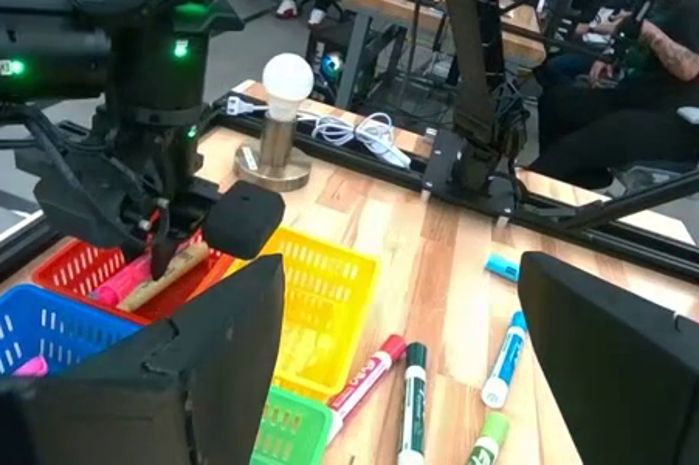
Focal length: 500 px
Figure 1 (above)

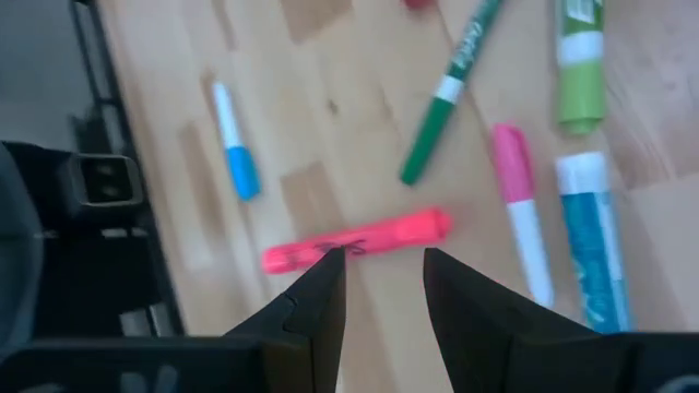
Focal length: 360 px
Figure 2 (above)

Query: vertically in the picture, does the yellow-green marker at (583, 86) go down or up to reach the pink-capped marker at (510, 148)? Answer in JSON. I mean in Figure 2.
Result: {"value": "down"}
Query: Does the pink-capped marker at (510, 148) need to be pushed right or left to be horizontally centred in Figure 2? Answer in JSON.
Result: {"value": "left"}
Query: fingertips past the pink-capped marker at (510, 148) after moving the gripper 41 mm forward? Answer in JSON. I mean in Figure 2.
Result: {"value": false}
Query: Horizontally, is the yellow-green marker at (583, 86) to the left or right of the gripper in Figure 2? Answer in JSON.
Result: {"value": "right"}
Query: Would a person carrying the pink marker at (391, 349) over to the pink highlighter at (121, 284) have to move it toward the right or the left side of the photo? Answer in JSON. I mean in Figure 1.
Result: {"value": "left"}
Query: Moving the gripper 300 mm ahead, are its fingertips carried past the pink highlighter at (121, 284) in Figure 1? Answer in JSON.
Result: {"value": true}
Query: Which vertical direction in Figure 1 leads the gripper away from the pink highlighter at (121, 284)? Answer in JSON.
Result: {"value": "up"}
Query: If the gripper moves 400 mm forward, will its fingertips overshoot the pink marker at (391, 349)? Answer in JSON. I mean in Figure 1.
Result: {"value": true}
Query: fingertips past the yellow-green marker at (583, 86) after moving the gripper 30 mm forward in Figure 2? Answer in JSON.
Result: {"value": false}
